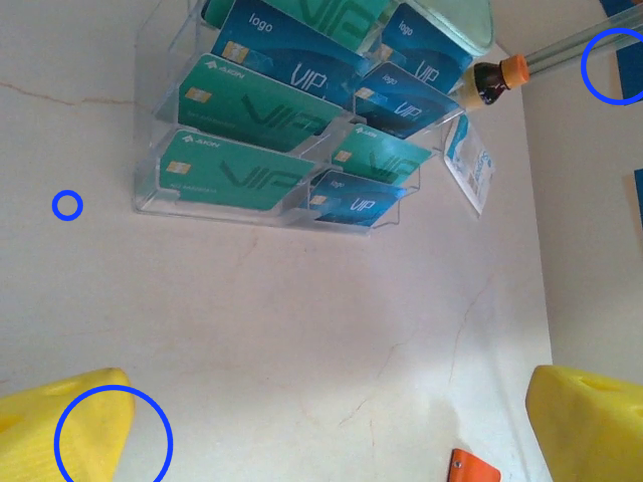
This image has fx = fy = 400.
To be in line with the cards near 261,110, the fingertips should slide 3 cm left.
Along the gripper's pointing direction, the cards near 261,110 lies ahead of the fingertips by 15 cm.
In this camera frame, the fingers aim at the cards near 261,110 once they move up.
